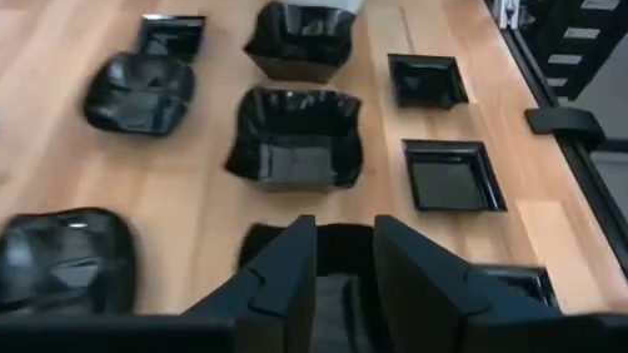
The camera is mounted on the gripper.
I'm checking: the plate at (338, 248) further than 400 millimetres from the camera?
no

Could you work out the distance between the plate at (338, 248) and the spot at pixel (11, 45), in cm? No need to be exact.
37 centimetres

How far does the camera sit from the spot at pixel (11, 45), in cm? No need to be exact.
37 centimetres

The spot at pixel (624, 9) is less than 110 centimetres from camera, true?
yes

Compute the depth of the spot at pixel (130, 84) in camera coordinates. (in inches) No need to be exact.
13 inches

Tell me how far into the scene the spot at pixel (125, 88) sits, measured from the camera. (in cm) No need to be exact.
32 centimetres

